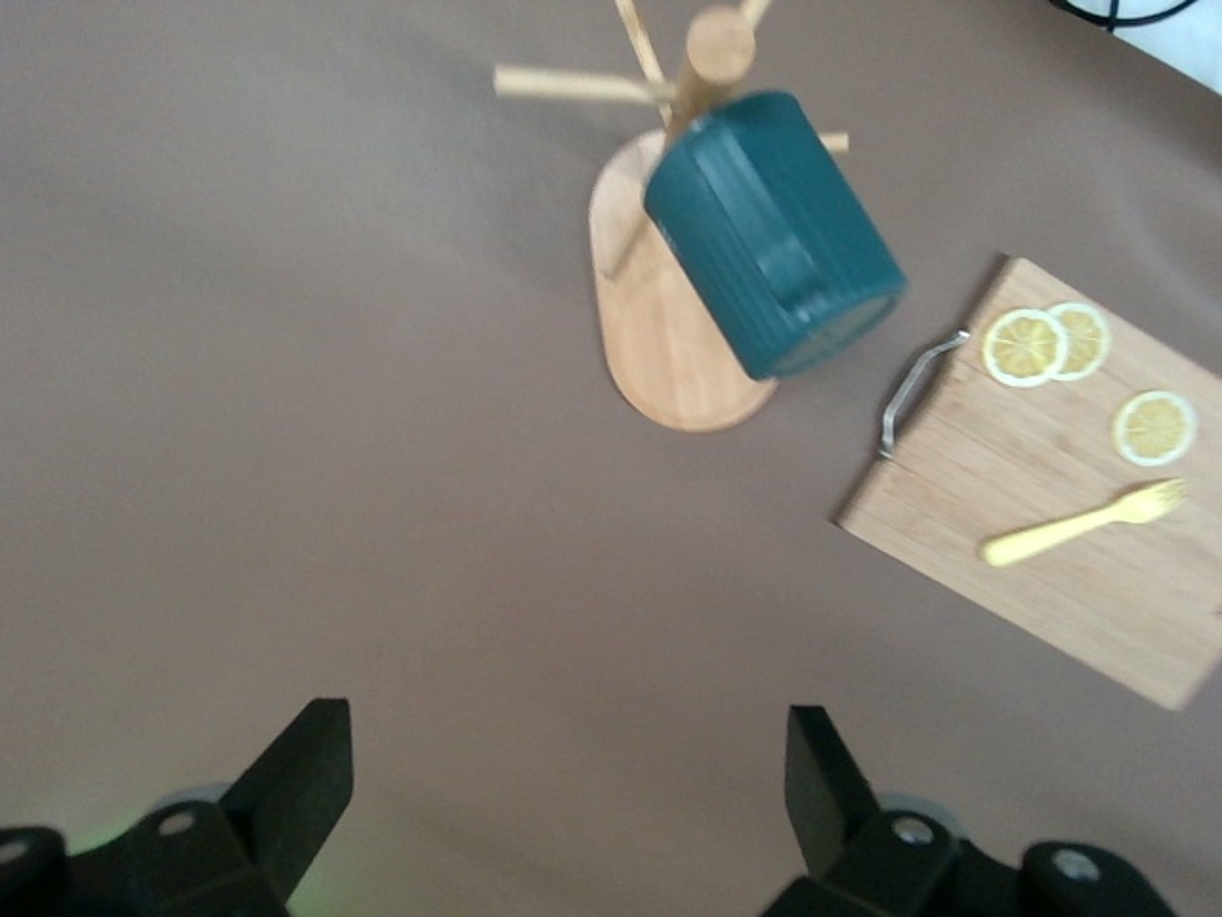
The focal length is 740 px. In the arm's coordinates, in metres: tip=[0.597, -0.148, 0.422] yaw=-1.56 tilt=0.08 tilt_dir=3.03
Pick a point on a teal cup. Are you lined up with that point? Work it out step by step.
Teal cup: at (770, 234)
Going straight down, the gripper lands at: (609, 453)
Error right in the picture ≈ 0.070 m
Error up in the picture ≈ 0.126 m
Picture right, in the arm's axes = (cos(yaw), sin(yaw)) = (cos(-1.56), sin(-1.56)) = (0.011, -1.000)
Picture up, in the arm's axes = (-sin(yaw), cos(yaw)) = (1.000, 0.011)
Move = error right * picture right + error up * picture up = 0.070 * (0.011, -1.000) + 0.126 * (1.000, 0.011) = (0.127, -0.069) m
Goal = tip + move = (0.597, -0.148) + (0.127, -0.069) = (0.724, -0.217) m
Length of the move = sqrt(0.127^2 + (-0.069)^2) = 0.145 m
Lined up (within 0.02 m)? 0.145 >= 0.02, so no
